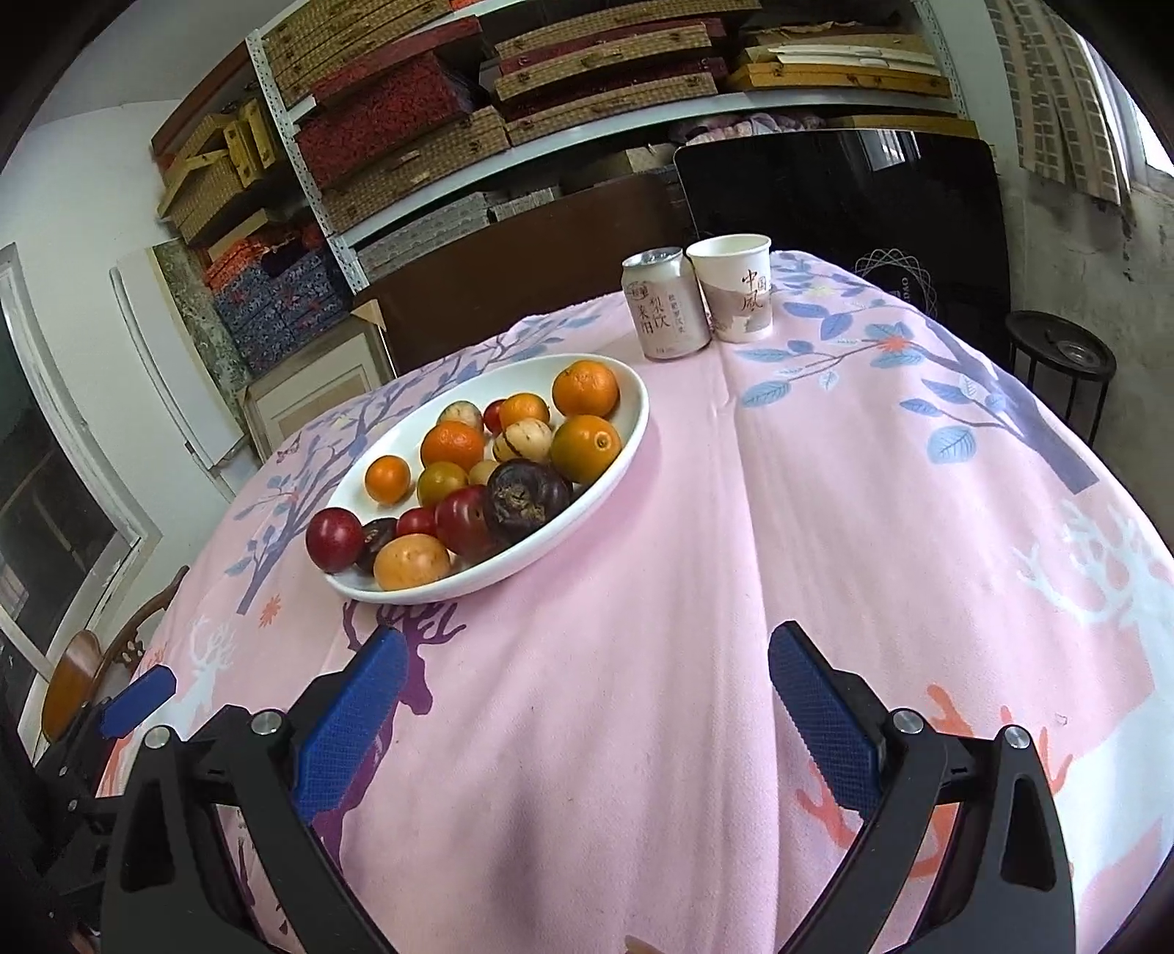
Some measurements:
(1) In top-left-origin pixel coordinates, would checking whether the y of the white paper cup is below the y of the dark purple wrinkled fruit at (527, 494) numerically return true?
Solution: yes
(2) If the image were wrongly displayed as its mirror image, which way would one look from the white paper cup to find the dark purple wrinkled fruit at (527, 494), right or left?
Solution: right
(3) To decrease the gap between the dark purple wrinkled fruit at (527, 494) and the white paper cup by moving only the dark purple wrinkled fruit at (527, 494), do I sweep it left or right in the image?
Solution: right
